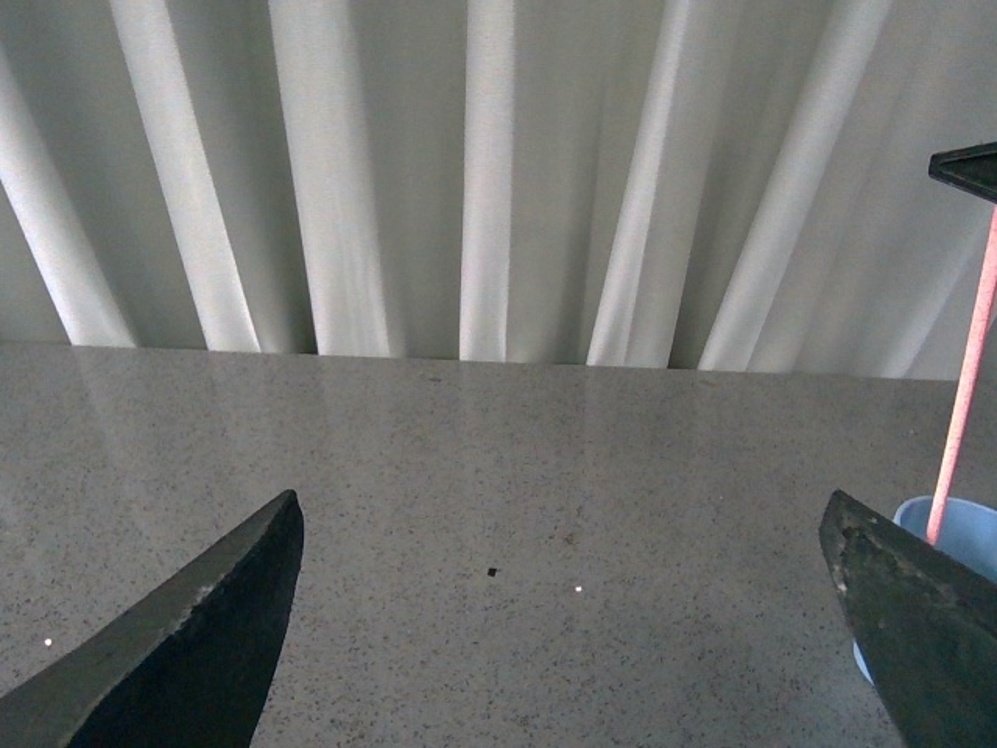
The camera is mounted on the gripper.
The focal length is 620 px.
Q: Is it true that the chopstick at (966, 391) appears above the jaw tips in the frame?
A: yes
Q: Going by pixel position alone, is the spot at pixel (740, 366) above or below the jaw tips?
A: above
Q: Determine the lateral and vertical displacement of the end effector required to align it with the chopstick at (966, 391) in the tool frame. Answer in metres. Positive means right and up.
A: [0.209, -0.077]
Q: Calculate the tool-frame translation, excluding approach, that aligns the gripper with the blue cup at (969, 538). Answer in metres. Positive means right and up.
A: [0.257, -0.179]
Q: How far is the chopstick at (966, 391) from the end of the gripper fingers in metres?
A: 0.278
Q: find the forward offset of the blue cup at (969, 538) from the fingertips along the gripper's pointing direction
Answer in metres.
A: 0.179
